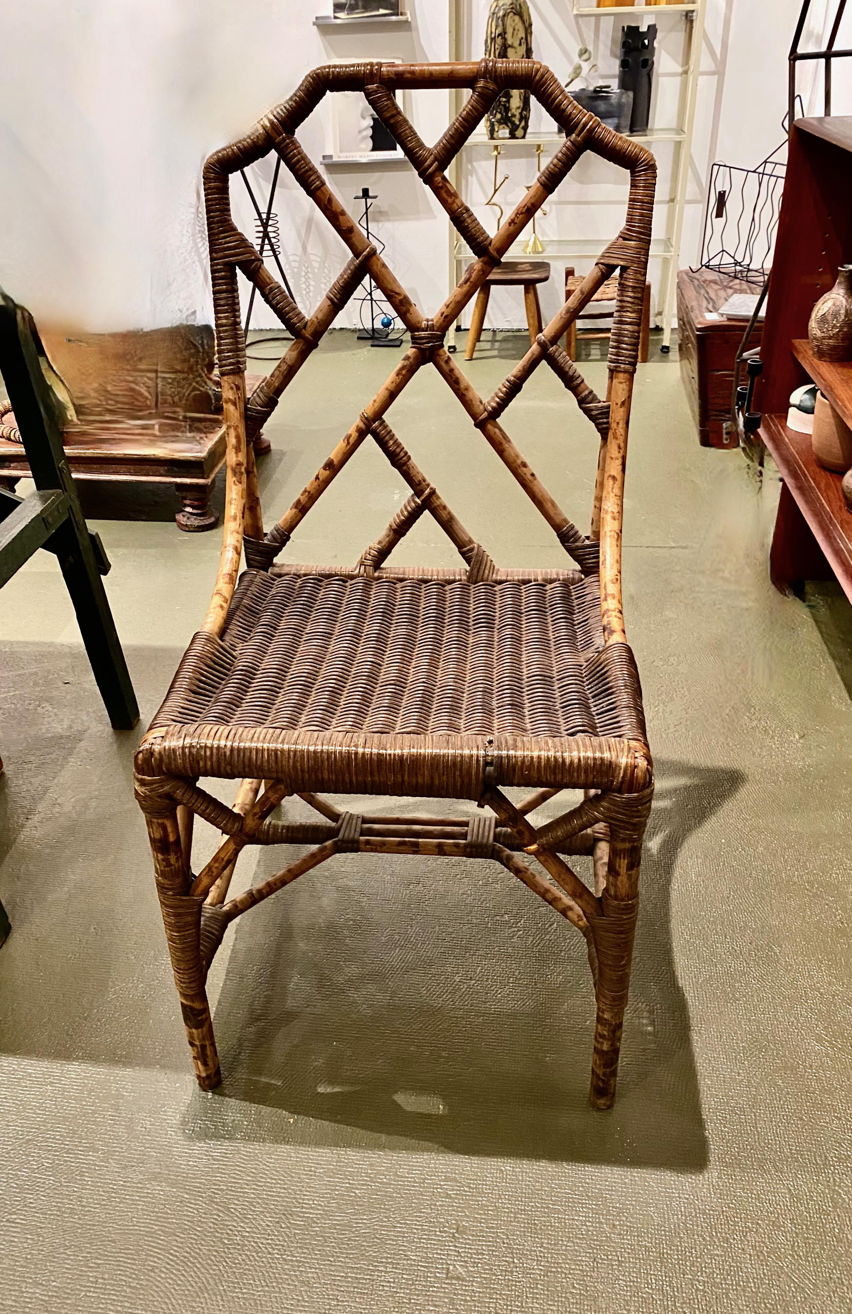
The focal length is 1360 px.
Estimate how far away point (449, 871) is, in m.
1.925
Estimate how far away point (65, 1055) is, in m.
1.663
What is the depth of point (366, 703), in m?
1.513
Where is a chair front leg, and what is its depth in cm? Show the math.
Pixel: (181, 933)
Endpoints: (153, 791), (210, 1088)
Apparent size = sqrt((210 - 153)^2 + (1088 - 791)^2) = 302 px
Actual size: about 33.3 cm
Distance = focal length * actual size / apparent size = 1360 * 33.3 / 302 = 150.0 cm
